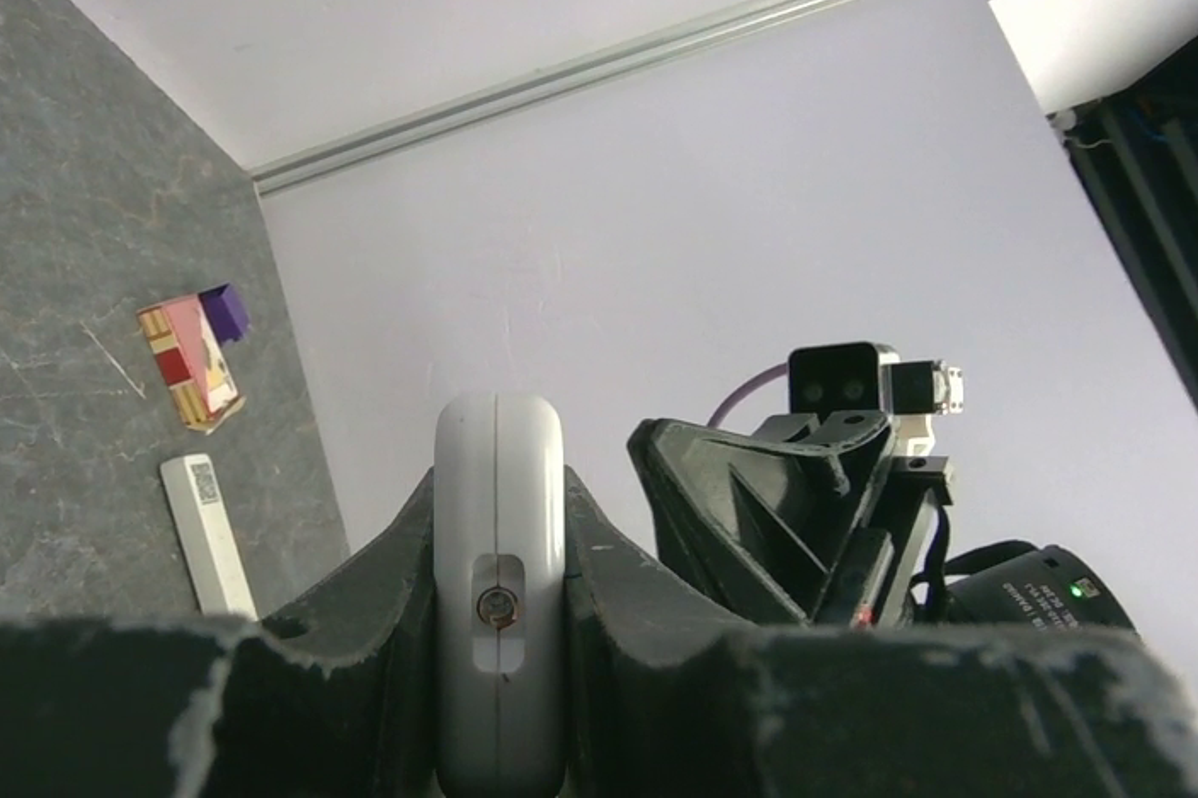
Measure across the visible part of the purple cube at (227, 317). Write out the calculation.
Real size ≈ 4.6 cm
Opposite edges: (215, 288), (237, 340)
Apparent size = √((237 - 215)² + (340 - 288)²) = 56 px
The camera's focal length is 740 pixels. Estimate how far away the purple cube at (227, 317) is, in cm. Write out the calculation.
Depth = focal length · real size / apparent size = 740 · 4.6 / 56 = 60.8 cm
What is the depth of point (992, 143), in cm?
85.9
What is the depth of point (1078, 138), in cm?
218.9
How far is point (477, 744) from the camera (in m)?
0.09
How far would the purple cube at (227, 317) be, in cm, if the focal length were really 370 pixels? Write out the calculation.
Depth = focal length · real size / apparent size = 370 · 4.6 / 56 = 30.4 cm
